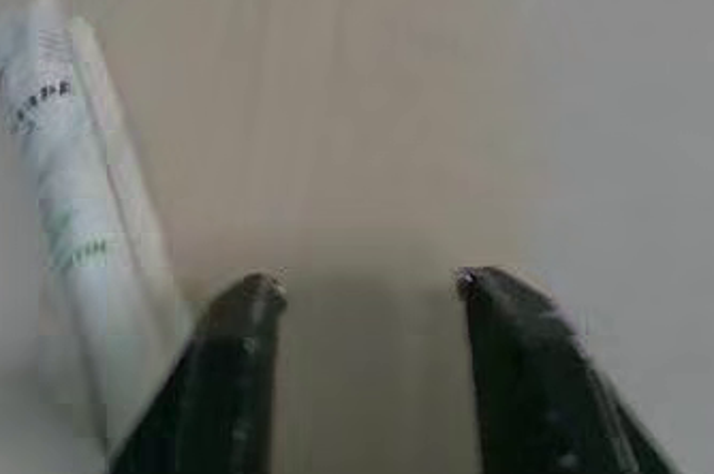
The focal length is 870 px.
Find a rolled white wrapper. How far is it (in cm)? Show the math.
Pixel: (69, 167)
Opposite edges: (45, 234), (151, 201)
Span in the image = sqrt((151 - 45)**2 + (234 - 201)**2) = 111 px
Physical span ~ 1.8 cm
Depth = focal length * physical span / span in the image = 870 * 1.8 / 111 = 14.1 cm
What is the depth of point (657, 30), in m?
0.130
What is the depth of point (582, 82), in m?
0.131
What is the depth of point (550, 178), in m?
0.124
